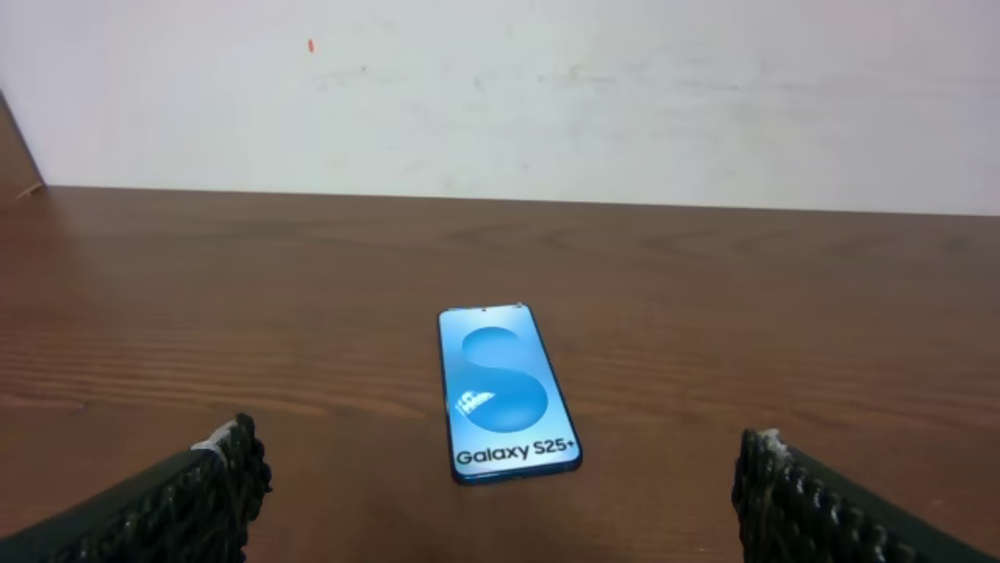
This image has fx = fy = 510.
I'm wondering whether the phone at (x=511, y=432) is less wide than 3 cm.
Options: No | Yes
No
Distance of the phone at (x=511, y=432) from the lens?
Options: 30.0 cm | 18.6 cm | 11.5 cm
30.0 cm
